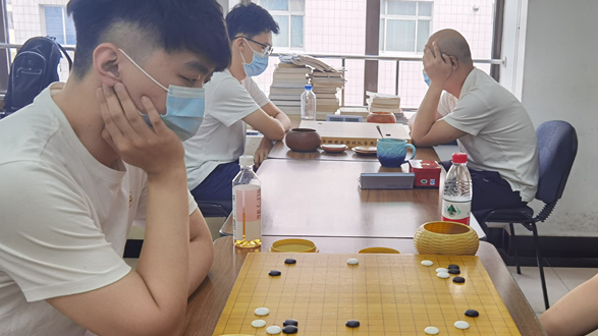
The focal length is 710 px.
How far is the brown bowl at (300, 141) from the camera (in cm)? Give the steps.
Opposite edges: (284, 139), (321, 139)
Physical span ~ 14.3 cm
Span in pixels = 321 - 284 = 37 px
Depth = focal length * physical span / span in pixels = 710 * 14.3 / 37 = 274.4 cm
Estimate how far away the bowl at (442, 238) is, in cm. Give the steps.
Opposite edges: (413, 236), (479, 240)
Physical span ~ 13.9 cm
Span in pixels = sqrt((479 - 413)**2 + (240 - 236)**2) = 66 px
Depth = focal length * physical span / span in pixels = 710 * 13.9 / 66 = 149.5 cm
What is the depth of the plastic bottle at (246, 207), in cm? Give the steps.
Opposite edges: (245, 155), (247, 248)
Physical span ~ 21.0 cm
Span in pixels = sqrt((247 - 245)**2 + (248 - 155)**2) = 93 px
Depth = focal length * physical span / span in pixels = 710 * 21.0 / 93 = 160.3 cm
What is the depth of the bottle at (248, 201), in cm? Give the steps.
Opposite edges: (246, 155), (246, 248)
Physical span ~ 21.0 cm
Span in pixels = 248 - 155 = 93 px
Depth = focal length * physical span / span in pixels = 710 * 21.0 / 93 = 160.3 cm
